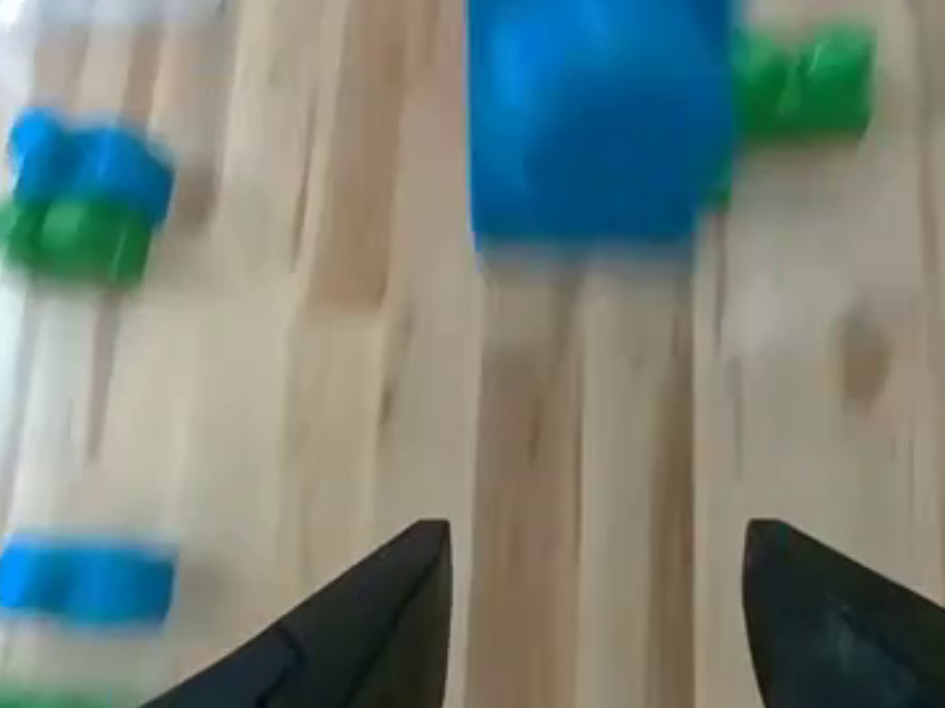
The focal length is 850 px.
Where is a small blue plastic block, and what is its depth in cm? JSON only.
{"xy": [87, 581], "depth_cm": 32.7}
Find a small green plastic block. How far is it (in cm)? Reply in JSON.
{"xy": [82, 240], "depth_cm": 36.9}
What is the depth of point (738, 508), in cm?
32.1
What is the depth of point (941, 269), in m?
0.325
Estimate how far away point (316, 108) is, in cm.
40.0
